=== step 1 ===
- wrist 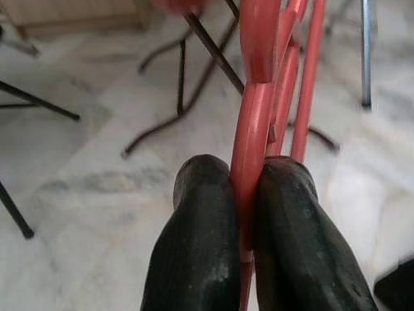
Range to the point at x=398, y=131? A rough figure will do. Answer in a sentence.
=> From the lens, the point at x=398, y=131 is about 99 centimeters away.
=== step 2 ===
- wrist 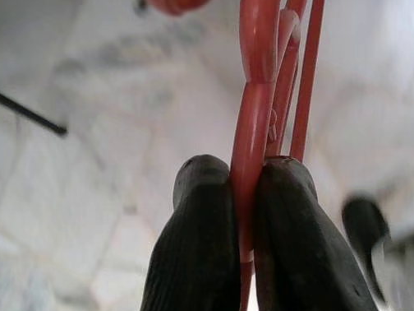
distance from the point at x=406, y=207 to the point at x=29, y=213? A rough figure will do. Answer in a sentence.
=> The estimated distance from the point at x=29, y=213 to the point at x=406, y=207 is 83 centimeters.
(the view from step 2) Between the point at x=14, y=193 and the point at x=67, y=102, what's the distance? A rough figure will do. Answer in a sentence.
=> The straight-line distance between the point at x=14, y=193 and the point at x=67, y=102 is 27 centimeters.
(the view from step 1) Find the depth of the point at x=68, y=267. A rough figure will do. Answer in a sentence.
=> The z-distance from the camera to the point at x=68, y=267 is 84 centimeters.
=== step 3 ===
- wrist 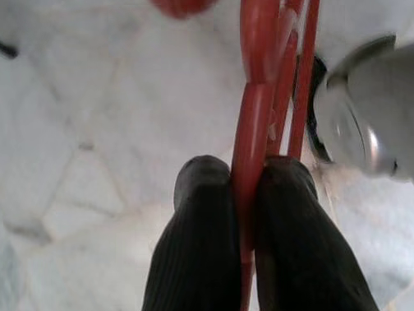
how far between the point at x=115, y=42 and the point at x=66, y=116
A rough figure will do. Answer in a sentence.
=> Between the point at x=115, y=42 and the point at x=66, y=116, the distance is 19 centimeters.
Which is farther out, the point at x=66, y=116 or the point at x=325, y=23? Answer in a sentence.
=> For the point at x=66, y=116 versus the point at x=325, y=23, the deeper object is the point at x=66, y=116.
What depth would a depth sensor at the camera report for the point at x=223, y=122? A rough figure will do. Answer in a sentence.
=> The picture puts the point at x=223, y=122 at a depth of 62 centimeters.
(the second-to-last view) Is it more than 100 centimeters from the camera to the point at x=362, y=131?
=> no
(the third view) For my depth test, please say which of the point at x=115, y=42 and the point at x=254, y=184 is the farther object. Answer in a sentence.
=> Seen from the camera, of the point at x=115, y=42 and the point at x=254, y=184 the further one is the point at x=115, y=42.
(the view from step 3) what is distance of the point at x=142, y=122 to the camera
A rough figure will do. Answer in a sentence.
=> The z-distance from the camera to the point at x=142, y=122 is 66 centimeters.
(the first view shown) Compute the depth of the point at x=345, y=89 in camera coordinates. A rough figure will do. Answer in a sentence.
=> Looking through the camera, the point at x=345, y=89 is about 112 centimeters away.
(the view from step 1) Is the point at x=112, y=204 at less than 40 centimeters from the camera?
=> no
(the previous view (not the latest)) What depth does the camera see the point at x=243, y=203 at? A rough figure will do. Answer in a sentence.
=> The distance from the camera to the point at x=243, y=203 is 8 centimeters.
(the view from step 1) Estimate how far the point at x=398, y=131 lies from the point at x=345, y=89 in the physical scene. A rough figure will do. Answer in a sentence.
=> Between the point at x=345, y=89 and the point at x=398, y=131, the distance is 23 centimeters.
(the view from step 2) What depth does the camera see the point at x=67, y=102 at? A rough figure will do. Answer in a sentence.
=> The estimated depth of the point at x=67, y=102 from the camera is 82 centimeters.
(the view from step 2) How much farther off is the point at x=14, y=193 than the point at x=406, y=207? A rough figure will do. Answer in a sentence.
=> Along the optical axis, the point at x=14, y=193 lies beyond the point at x=406, y=207 by 26 centimeters.
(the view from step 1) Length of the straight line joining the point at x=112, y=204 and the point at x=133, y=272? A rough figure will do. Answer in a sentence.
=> A straight line from the point at x=112, y=204 to the point at x=133, y=272 would be 20 centimeters long.
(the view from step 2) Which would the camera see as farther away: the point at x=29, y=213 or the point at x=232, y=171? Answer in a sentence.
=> Of the point at x=29, y=213 and the point at x=232, y=171, the more distant from the viewpoint is the point at x=29, y=213.
